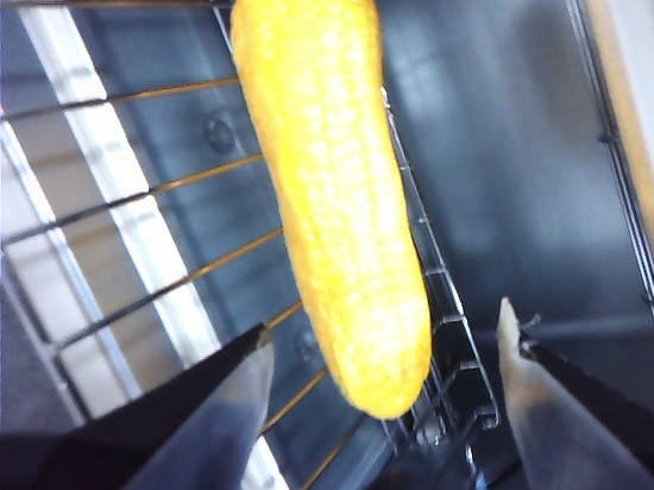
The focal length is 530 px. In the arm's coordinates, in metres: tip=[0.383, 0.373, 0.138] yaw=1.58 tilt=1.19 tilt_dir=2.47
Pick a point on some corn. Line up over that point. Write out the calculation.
Corn: pixel (305, 18)
Where the gripper would land: (389, 337)
Gap right in the image ≈ -0.047 m
Gap up in the image ≈ 0.060 m
Image right, in the arm's axes = (cos(yaw), sin(yaw)) = (cos(1.58), sin(1.58)) = (-0.009, 1.000)
Image up, in the arm's axes = (-sin(yaw), cos(yaw)) = (-1.000, -0.009)
Move = gap right * image right + gap up * image up = -0.047 * (-0.009, 1.000) + 0.060 * (-1.000, -0.009) = (-0.060, -0.048) m
Goal = tip + move = (0.383, 0.373) + (-0.060, -0.048) = (0.323, 0.325) m
Distance to move = sqrt((-0.060)^2 + (-0.048)^2) = 0.077 m
Lined up before the move (within 0.02 m)? 0.077 >= 0.02, so no
